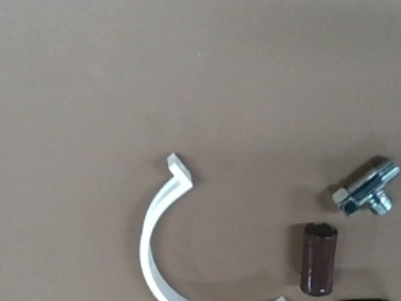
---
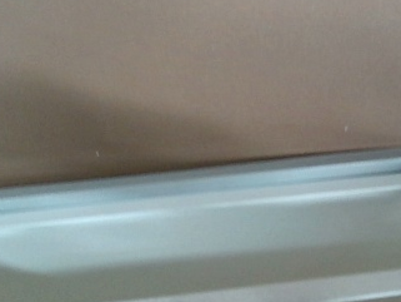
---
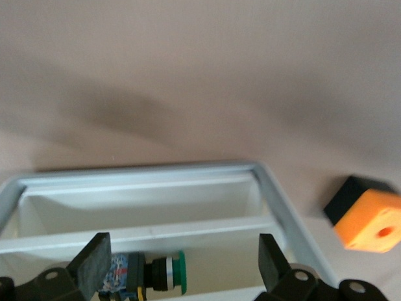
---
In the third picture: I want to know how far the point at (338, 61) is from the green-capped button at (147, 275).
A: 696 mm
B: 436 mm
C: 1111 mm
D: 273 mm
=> D
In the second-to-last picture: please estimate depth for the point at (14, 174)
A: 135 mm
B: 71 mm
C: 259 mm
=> C
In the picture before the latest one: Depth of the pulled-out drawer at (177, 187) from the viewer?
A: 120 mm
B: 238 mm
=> B
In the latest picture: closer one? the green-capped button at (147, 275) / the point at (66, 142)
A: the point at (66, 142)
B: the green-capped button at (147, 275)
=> B
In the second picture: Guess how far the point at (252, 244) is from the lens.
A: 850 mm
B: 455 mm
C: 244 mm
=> C
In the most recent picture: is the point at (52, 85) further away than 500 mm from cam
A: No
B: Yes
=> A
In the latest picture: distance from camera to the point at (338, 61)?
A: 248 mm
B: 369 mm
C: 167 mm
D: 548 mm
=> A
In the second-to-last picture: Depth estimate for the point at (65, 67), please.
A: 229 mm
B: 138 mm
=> A
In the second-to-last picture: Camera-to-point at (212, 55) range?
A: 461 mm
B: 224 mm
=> B
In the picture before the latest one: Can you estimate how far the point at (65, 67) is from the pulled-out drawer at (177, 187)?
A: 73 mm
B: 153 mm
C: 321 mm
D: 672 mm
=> A
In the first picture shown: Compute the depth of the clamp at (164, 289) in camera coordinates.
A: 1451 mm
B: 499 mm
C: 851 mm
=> B
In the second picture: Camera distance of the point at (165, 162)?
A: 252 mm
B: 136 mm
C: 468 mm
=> A
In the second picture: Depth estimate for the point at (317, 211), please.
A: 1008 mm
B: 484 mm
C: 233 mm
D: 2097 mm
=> C
